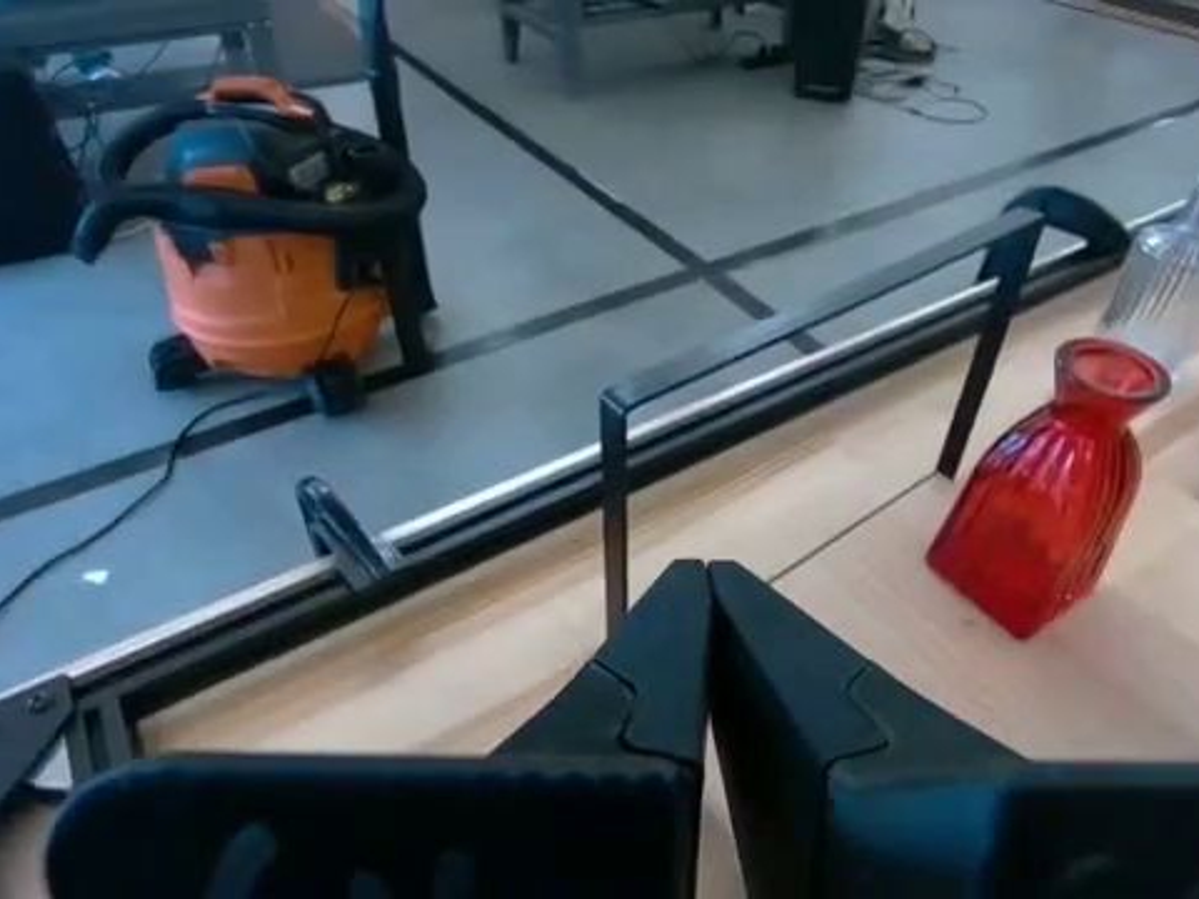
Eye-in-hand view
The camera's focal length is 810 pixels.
[request] If you swept your gaze across the photo from one side edge to the other, which edge, right or left, should you start from to reach the orange vacuum as early as possible?
A) right
B) left
[reply] B
[request] Sliding the orange vacuum straight sideways in the image until it meets the red vase, which direction would it travel: right or left?
A) left
B) right
[reply] B
[request] If a cord tied at the lens exactly reached the red vase, would it be too short for the orange vacuum?
A) yes
B) no
[reply] A
[request] Using screen coordinates where y increases downward, is the dy needed to move a cursor from the red vase to the orange vacuum positive or negative?
A) positive
B) negative
[reply] B
[request] A list sorted from nearest to farthest from the camera puts the orange vacuum before the red vase. Is that order correct or wrong?
A) correct
B) wrong
[reply] B
